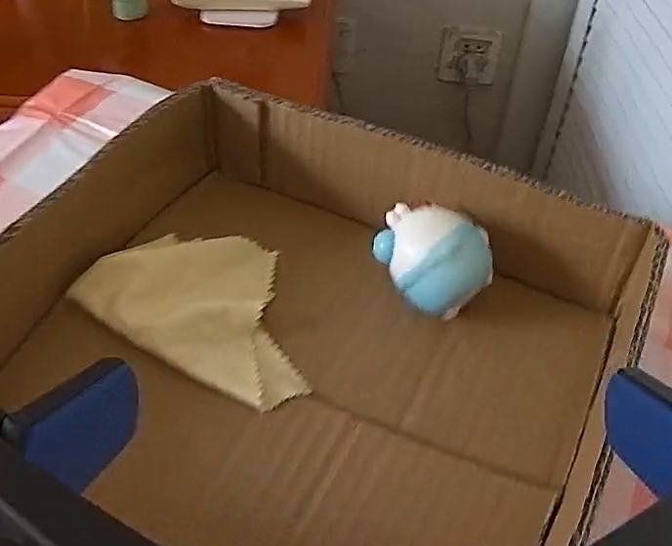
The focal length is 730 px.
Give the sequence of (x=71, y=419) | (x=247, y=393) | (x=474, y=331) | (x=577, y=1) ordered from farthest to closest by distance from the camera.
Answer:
(x=577, y=1) > (x=474, y=331) > (x=247, y=393) > (x=71, y=419)

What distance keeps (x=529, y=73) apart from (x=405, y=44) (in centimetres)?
18.3

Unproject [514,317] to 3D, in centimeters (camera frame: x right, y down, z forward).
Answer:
(8.5, 2.2, 34.3)

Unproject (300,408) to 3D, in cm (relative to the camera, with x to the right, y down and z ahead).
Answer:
(-1.5, 5.6, 29.8)

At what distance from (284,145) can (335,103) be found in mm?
691

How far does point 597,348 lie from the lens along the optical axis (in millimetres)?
331

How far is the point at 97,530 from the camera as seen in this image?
0.073m

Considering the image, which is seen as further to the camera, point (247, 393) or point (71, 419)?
point (247, 393)

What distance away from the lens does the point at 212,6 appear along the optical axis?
0.654 m

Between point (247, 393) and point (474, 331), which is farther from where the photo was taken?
point (474, 331)

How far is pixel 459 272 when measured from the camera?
322 mm

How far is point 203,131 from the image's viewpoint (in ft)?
1.262

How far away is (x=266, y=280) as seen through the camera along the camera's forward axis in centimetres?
34.6

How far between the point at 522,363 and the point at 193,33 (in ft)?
1.534

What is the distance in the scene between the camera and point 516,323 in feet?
1.119

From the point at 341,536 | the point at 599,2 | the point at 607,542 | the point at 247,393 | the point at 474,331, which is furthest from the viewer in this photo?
the point at 599,2

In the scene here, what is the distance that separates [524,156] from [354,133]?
0.790 meters

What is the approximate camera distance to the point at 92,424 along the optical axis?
0.123 metres

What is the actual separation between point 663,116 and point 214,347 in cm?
54.3

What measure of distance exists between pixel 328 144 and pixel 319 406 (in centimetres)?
13.5

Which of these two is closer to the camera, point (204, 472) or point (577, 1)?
point (204, 472)

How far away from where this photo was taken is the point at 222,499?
0.268 meters

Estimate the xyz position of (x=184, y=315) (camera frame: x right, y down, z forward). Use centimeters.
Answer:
(-6.6, 1.9, 31.3)
